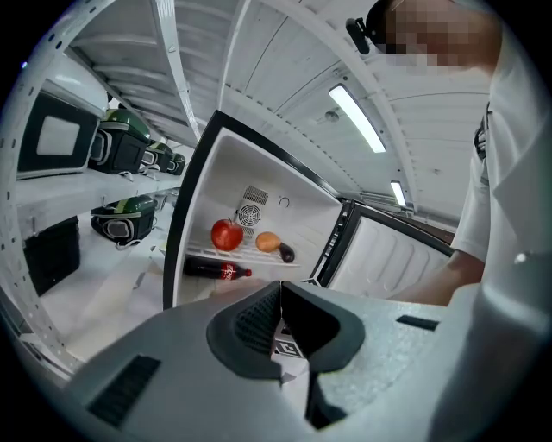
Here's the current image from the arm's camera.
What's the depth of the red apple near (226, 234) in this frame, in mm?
Close to 292 mm.

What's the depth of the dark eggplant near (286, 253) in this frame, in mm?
Close to 394 mm.

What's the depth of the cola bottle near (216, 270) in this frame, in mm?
Close to 401 mm.

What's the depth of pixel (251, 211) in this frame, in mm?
Close to 454 mm.

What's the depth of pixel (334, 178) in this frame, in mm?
Close to 4142 mm.

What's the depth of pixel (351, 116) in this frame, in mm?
Close to 1217 mm.

